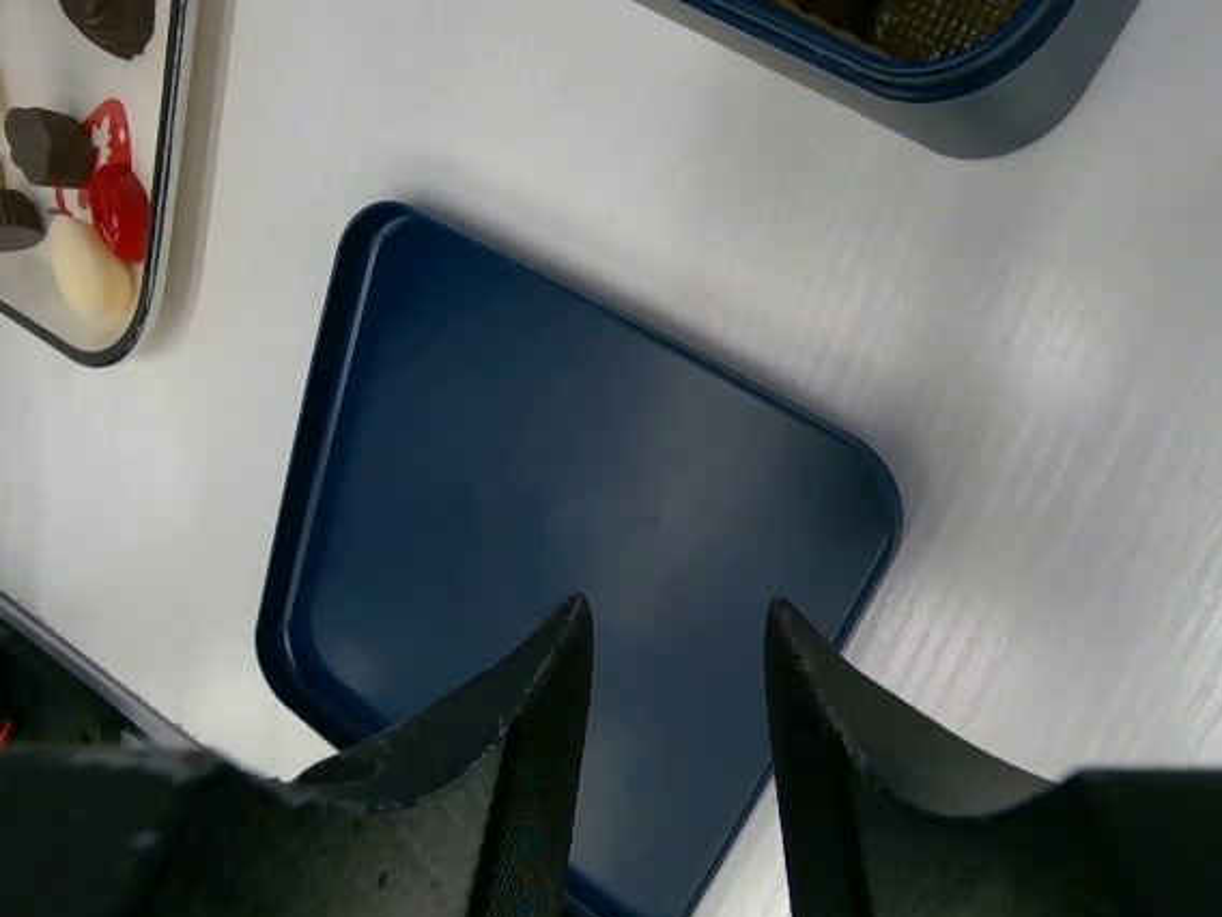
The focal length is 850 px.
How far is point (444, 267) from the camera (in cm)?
24.7
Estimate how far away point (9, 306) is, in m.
0.325
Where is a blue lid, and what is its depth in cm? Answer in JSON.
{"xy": [508, 450], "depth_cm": 25.1}
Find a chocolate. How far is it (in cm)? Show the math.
Position in the image: (50, 145)
Endpoints: (49, 110), (49, 186)
Apparent span = 186 - 110 = 76 px
Real span ≈ 2.6 cm
Depth = focal length × real span / apparent span = 850 × 2.6 / 76 = 29.1 cm
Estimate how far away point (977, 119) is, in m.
0.148
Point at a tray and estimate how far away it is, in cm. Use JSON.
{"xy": [54, 69], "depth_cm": 30.6}
